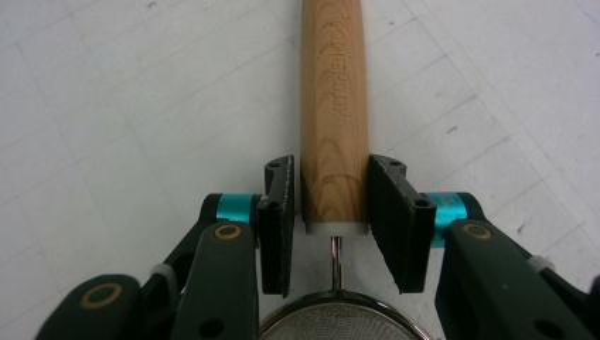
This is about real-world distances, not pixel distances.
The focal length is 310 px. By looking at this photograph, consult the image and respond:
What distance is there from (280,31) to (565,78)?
0.112m

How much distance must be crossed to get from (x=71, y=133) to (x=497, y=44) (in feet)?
0.552

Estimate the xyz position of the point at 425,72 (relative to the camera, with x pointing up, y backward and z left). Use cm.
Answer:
(3.7, -11.9, -4.9)

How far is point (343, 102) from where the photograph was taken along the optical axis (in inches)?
3.59

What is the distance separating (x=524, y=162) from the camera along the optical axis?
112 mm

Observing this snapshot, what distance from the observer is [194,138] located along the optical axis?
115mm

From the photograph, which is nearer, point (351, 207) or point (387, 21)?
point (351, 207)

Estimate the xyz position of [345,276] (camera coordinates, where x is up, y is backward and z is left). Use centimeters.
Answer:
(-3.7, -10.6, -1.6)

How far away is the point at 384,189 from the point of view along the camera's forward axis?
0.081 m

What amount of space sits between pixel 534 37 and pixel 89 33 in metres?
0.177

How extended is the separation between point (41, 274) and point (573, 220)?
0.618 feet

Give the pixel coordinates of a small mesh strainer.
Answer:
(337, 320)

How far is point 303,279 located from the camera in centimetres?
10.6

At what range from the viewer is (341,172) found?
0.088m

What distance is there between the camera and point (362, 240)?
0.355 feet

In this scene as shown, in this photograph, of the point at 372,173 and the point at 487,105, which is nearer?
the point at 372,173

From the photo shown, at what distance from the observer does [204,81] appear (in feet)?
0.389

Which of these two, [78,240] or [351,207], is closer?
[351,207]
